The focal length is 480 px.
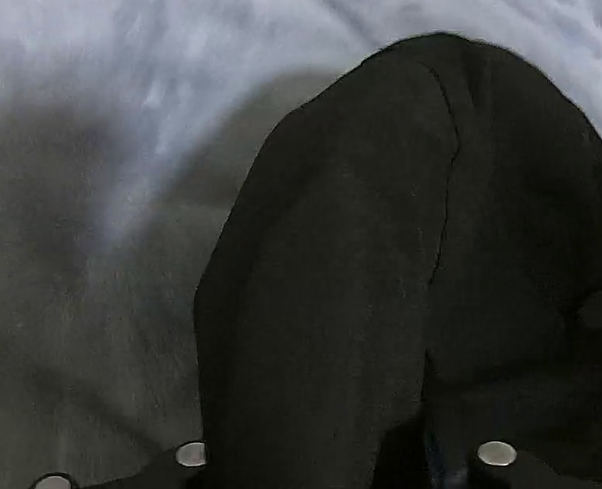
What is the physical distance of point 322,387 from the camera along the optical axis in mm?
84

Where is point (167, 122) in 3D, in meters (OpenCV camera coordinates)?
(-0.051, -0.045, 0.172)

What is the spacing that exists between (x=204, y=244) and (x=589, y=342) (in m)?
0.164

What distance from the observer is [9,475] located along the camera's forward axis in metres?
0.115

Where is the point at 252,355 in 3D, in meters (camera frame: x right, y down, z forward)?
(-0.009, 0.021, 0.089)

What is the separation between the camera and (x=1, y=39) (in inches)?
5.55

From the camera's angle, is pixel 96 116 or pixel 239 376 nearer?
pixel 239 376

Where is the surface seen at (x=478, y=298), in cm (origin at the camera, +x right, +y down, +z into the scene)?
(6.6, 2.0, 17.3)

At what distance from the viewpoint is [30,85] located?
14.6 cm

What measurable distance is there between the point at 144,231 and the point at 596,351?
0.189m

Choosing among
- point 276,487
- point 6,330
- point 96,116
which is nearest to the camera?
point 276,487

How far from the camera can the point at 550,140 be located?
6.57 inches

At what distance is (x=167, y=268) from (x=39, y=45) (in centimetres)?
9.7

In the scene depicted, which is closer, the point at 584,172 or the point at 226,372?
the point at 226,372

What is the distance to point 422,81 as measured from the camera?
0.476 feet

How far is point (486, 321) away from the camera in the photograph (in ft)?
0.568

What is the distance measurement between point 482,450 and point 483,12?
0.323m

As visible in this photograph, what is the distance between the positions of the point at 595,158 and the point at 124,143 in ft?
0.610

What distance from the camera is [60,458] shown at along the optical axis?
0.126 meters

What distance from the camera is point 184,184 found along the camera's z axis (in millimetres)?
171

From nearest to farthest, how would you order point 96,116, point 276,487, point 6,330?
point 276,487 → point 6,330 → point 96,116

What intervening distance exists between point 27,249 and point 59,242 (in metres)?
0.011

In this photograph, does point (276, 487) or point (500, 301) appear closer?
point (276, 487)
